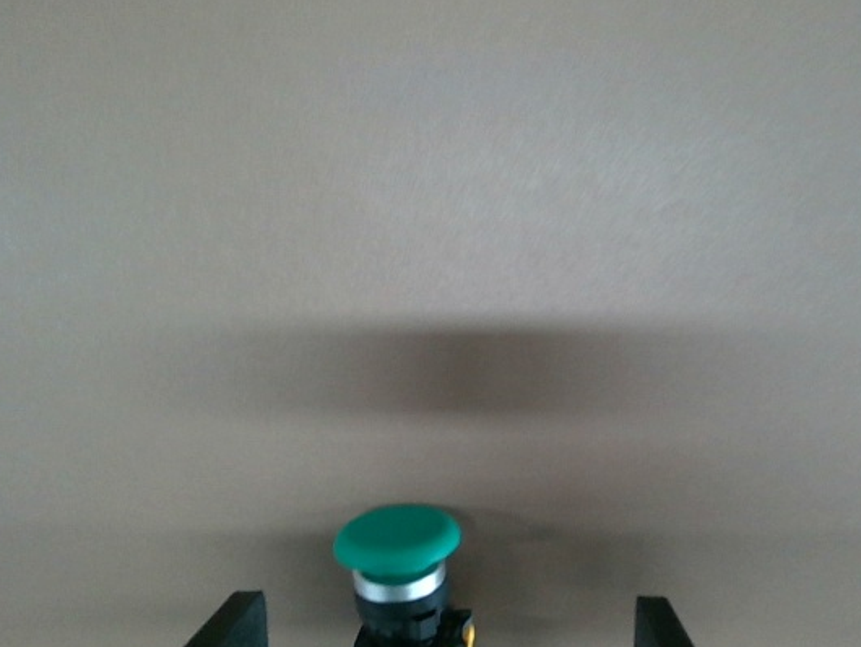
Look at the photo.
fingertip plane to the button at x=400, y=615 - 2.4 centimetres
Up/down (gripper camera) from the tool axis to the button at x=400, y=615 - down
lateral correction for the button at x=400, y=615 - left
